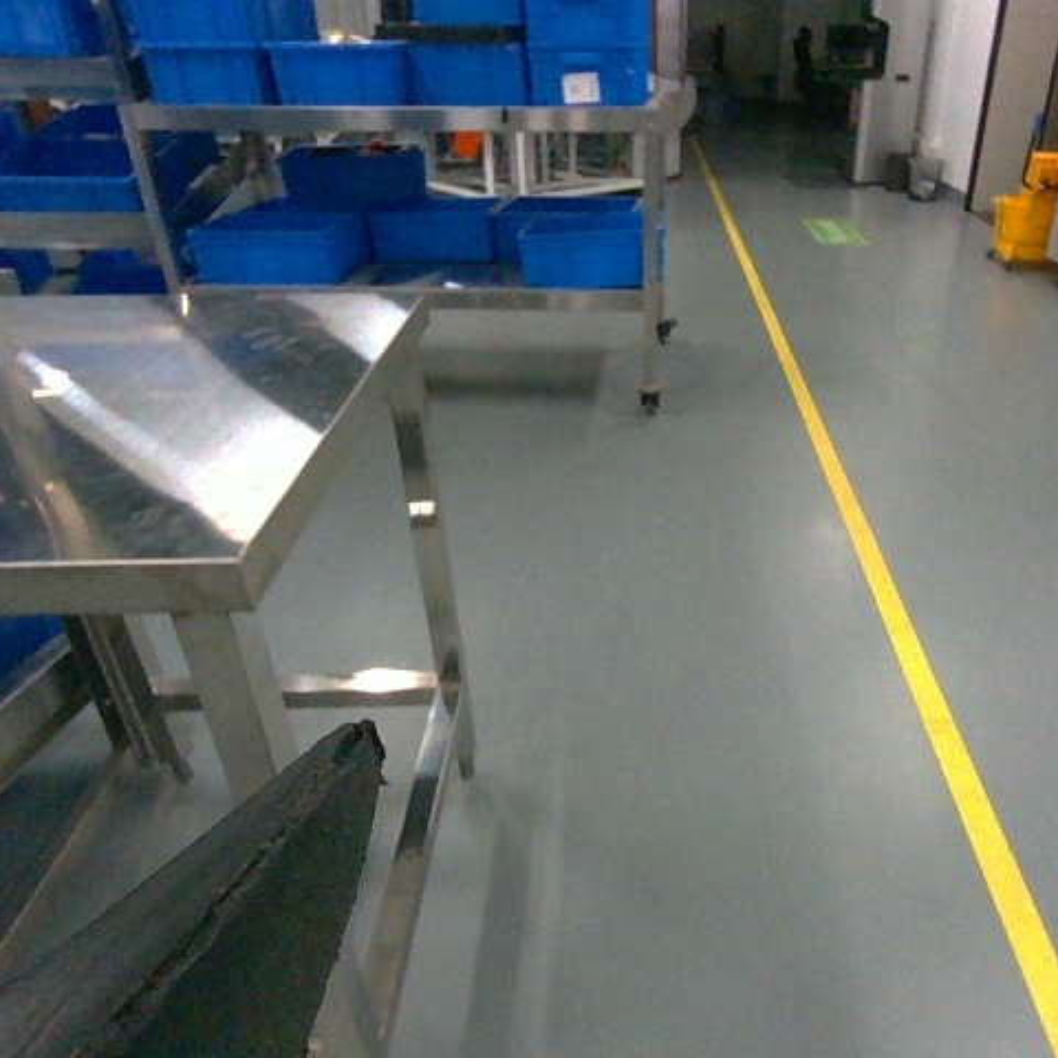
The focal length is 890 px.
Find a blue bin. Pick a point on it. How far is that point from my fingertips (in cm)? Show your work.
Where the fingertips would meet: at (729, 749), depth ≈ 10.1 cm
Blue bin: at (450, 76), depth ≈ 246.4 cm
Ahead = object depth - fingertip depth = 246.4 - 10.1 = 236.3 cm
Right of the fingertips ≈ -56.7 cm
Down from the fingertips ≈ -134.6 cm
Straight-line distance = √(ahead² + right² + down²) = √(236.3² + (-56.7)² + (-134.6)²) = 277.8 cm
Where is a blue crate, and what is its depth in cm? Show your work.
Position in the image: (314, 60)
Edge pixels: (274, 73), (406, 73)
Size in the image = 406 - 274 = 132 px
True size ≈ 35.0 cm
Distance = focal length · true size / size in the image = 890 · 35.0 / 132 = 236.0 cm
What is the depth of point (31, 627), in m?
1.314
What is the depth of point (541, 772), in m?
1.439
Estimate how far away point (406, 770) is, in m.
1.463
